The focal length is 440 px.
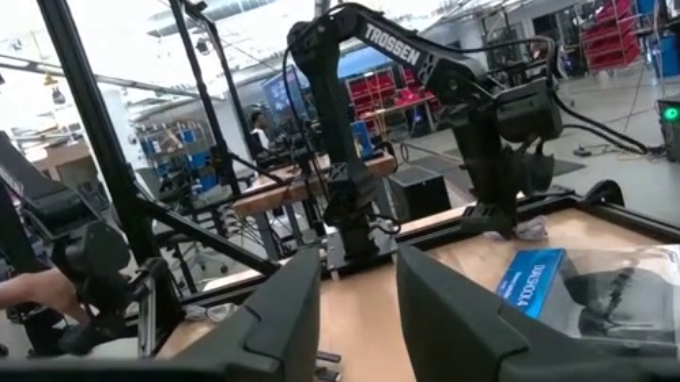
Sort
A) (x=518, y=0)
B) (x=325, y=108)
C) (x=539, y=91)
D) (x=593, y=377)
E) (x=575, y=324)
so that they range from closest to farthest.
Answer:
(x=593, y=377)
(x=575, y=324)
(x=539, y=91)
(x=325, y=108)
(x=518, y=0)

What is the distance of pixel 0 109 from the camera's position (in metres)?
4.690

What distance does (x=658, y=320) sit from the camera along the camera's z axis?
34.3 cm

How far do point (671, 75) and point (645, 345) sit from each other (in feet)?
19.178

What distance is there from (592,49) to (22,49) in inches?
263.02

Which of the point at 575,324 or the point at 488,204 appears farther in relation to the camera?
the point at 488,204

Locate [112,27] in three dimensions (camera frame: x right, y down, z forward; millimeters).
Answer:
(-2502, -1791, 4762)

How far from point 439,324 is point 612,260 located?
451mm

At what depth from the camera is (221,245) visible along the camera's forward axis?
0.781 meters

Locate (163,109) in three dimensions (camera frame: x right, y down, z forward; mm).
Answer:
(-2088, -966, 5180)

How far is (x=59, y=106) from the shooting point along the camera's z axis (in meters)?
4.949

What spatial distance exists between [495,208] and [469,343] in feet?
2.121

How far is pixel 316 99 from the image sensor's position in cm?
74.4

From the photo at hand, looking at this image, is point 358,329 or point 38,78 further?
point 38,78

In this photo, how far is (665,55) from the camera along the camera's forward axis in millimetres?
4908

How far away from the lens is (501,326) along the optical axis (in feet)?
0.225

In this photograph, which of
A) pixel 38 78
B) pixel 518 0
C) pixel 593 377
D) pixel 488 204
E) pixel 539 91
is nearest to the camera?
pixel 593 377

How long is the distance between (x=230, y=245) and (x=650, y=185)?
11.681 feet

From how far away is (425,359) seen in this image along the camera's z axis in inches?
3.46

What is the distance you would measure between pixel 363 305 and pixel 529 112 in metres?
0.340

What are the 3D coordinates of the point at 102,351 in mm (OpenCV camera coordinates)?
(-420, 284, 764)

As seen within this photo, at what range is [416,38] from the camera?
0.643 meters

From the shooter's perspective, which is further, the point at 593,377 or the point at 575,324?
the point at 575,324
